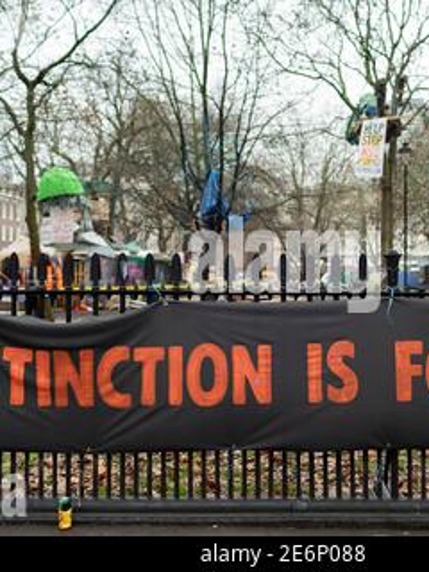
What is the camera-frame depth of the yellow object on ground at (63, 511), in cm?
562.5
